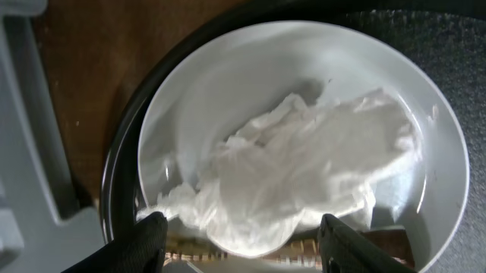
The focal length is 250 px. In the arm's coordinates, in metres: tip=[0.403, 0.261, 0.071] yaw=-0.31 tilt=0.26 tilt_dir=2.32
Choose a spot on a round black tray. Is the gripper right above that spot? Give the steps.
Round black tray: at (426, 33)
Spot straight below the gripper: (255, 184)
Error right in the picture: about 0.079 m
Error up in the picture: about 0.074 m
Picture right, in the arm's axes = (cos(yaw), sin(yaw)) = (cos(-0.31), sin(-0.31)) = (0.952, -0.305)
Picture up, in the arm's axes = (-sin(yaw), cos(yaw)) = (0.305, 0.952)
Move = error right * picture right + error up * picture up = 0.079 * (0.952, -0.305) + 0.074 * (0.305, 0.952) = (0.098, 0.046) m
Target = tip + move = (0.403, 0.261) + (0.098, 0.046) = (0.501, 0.307) m
Distance to move = sqrt(0.098^2 + 0.046^2) = 0.108 m
Lined up (within 0.02 m)? 0.108 >= 0.02, so no
